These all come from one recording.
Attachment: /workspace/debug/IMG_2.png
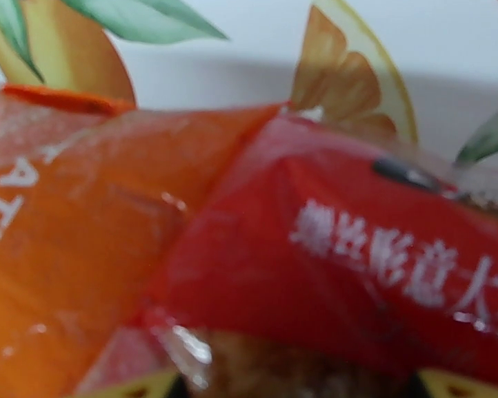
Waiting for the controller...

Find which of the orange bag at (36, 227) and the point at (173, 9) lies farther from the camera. The point at (173, 9).
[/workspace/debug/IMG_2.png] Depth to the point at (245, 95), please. 41.6 centimetres.
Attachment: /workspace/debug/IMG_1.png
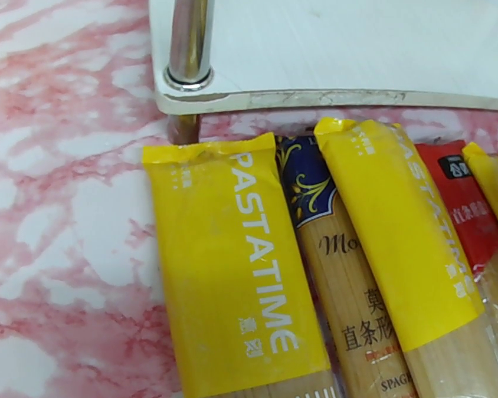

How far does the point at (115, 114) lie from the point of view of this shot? 29.2 centimetres.
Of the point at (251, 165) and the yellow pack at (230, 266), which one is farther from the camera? The point at (251, 165).
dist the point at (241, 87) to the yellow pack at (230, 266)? 10.6 centimetres.
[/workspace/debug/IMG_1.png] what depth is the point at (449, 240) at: 23.1 centimetres.
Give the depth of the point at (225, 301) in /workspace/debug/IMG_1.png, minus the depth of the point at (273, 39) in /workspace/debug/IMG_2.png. -14.1 centimetres.
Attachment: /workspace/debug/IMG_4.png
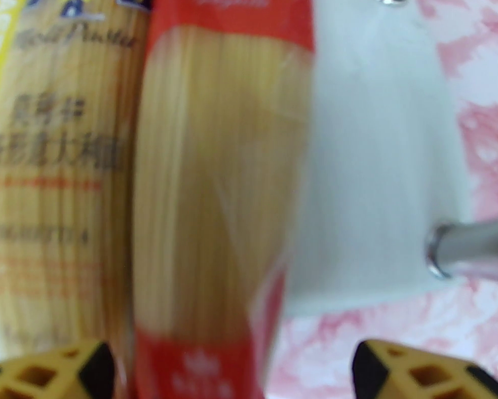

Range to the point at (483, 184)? 22.2 centimetres.
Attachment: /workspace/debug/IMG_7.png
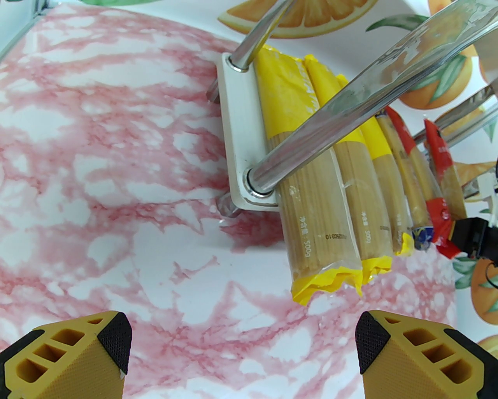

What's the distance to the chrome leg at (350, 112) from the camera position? 12.1 centimetres.
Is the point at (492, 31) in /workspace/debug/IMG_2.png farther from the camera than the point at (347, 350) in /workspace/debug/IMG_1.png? Yes.
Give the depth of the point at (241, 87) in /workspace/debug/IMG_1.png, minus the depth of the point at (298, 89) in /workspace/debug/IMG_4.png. 11.0 centimetres.
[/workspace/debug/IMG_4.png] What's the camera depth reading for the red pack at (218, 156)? 10.9 centimetres.
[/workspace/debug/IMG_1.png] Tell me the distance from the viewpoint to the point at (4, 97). 28.6 centimetres.
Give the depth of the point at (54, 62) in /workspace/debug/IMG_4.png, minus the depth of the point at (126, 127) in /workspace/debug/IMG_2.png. -5.6 centimetres.
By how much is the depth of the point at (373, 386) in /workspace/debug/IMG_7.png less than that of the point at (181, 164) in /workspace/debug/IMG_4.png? 4.1 centimetres.
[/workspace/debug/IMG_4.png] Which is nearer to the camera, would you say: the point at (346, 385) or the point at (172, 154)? The point at (172, 154).
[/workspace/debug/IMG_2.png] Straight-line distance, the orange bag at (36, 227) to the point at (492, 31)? 28.7 centimetres.
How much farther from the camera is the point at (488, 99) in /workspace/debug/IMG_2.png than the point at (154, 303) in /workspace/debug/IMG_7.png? 9.2 centimetres.
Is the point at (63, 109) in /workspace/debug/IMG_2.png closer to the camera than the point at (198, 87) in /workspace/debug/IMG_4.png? No.
